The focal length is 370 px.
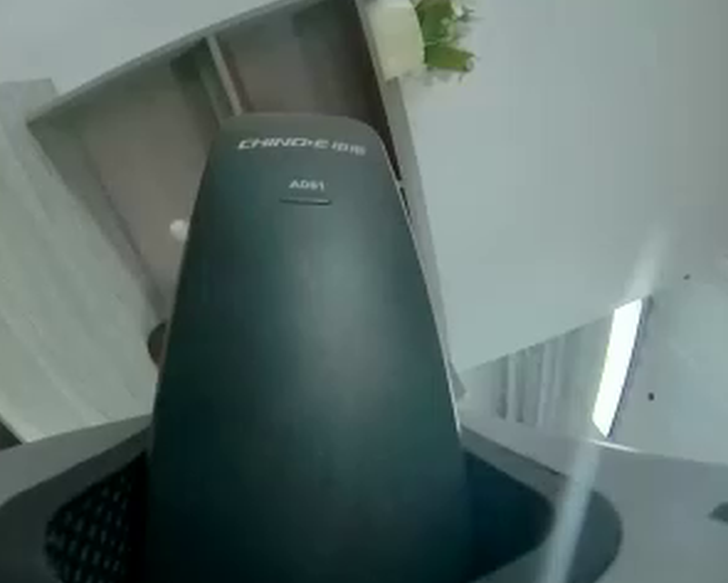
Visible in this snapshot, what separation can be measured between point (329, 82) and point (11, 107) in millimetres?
526

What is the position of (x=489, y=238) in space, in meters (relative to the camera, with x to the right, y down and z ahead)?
(0.288, -0.115, 0.840)

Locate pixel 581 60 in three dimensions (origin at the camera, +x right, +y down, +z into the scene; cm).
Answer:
(49.0, -47.1, 67.1)

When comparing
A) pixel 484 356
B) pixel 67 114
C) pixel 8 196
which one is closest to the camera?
pixel 8 196

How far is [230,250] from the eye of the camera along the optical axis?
97 mm

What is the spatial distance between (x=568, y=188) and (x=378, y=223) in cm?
88.5

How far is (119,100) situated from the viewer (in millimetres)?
517

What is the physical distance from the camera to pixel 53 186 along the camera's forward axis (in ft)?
1.494

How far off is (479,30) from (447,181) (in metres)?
0.306

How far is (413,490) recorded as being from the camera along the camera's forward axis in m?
0.081

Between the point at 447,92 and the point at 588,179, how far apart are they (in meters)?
0.426

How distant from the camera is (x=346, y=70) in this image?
1.891 ft

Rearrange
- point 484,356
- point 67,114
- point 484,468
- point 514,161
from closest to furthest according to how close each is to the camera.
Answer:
point 484,468 → point 67,114 → point 514,161 → point 484,356

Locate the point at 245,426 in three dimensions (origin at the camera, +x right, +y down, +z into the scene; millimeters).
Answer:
(-26, 31, 80)

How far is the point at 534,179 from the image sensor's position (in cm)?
78.7

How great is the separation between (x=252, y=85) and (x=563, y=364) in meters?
1.396

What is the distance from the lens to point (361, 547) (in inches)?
2.94

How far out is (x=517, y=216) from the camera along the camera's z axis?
0.826 m

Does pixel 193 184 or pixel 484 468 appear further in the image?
pixel 193 184

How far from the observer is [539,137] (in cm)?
74.0

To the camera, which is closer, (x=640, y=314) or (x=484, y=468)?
(x=484, y=468)

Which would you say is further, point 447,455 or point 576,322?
point 576,322
